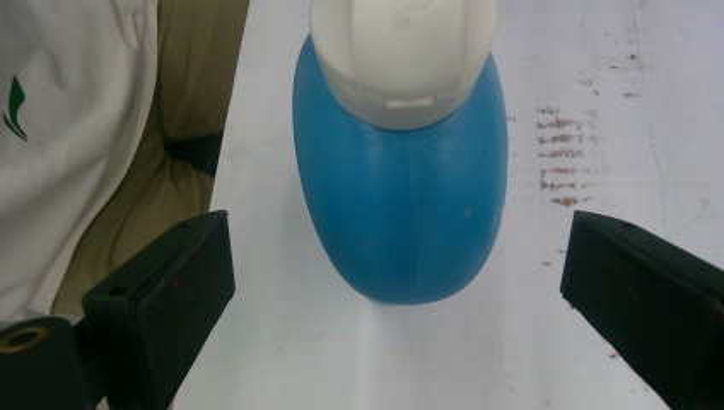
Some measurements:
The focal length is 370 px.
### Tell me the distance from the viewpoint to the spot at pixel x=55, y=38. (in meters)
Estimated at 0.331 meters.

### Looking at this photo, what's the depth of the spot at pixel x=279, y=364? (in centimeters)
Close to 22.8 centimeters.

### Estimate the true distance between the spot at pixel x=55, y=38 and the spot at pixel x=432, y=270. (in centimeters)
I'd say 41.4 centimeters.

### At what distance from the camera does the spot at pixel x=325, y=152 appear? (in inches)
Approximately 3.2 inches.

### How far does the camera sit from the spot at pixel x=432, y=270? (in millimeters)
Roughly 87 millimeters from the viewpoint.

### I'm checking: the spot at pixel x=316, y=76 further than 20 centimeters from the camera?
Nope

